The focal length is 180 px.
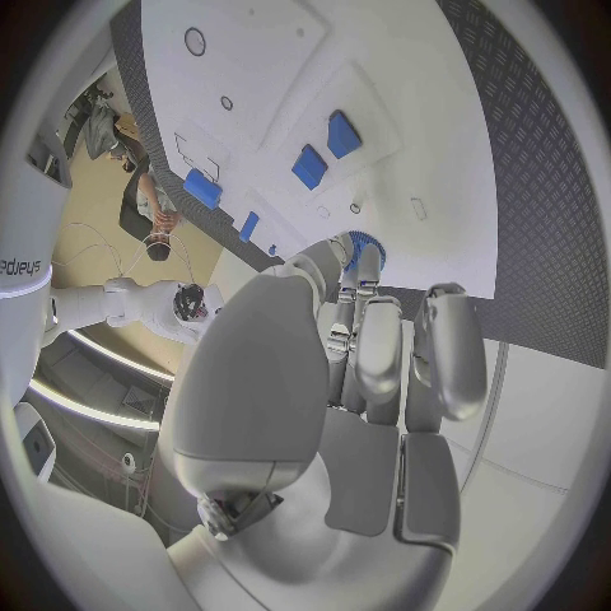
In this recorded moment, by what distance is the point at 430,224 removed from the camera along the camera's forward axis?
117mm

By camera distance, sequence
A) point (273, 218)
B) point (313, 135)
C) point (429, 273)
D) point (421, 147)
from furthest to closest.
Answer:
point (273, 218) → point (429, 273) → point (313, 135) → point (421, 147)

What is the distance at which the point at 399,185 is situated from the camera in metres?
0.11

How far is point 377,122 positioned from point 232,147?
153 millimetres

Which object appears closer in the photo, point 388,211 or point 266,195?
point 388,211

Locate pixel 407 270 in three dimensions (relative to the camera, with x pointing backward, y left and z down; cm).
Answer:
(-18.7, -12.2, -3.5)

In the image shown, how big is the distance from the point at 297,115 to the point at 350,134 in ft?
0.14

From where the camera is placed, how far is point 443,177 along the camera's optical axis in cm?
8.0

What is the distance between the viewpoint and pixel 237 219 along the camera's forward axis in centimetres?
29.4

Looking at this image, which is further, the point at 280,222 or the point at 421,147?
the point at 280,222

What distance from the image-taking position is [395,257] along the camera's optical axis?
181 millimetres

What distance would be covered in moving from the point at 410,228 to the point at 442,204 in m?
0.04

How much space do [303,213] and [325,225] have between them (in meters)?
0.03

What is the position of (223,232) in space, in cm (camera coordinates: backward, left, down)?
(-48.1, 26.5, -18.7)

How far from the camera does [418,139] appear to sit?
0.07 meters

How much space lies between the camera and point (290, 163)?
13.7cm

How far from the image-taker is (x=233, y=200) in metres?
0.26

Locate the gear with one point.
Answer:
(360, 246)
